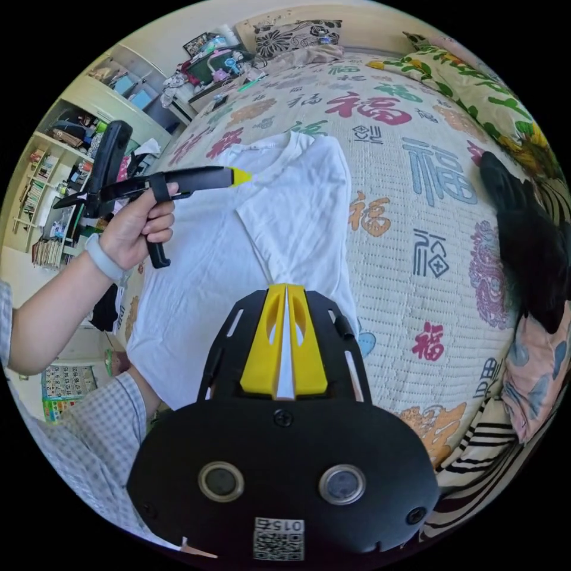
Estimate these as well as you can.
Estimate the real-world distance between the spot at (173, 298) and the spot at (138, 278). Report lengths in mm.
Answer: 244mm
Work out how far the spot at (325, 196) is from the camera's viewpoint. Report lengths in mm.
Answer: 227mm
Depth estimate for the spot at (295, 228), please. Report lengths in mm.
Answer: 234mm
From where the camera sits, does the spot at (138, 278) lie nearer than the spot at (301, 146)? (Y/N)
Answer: N
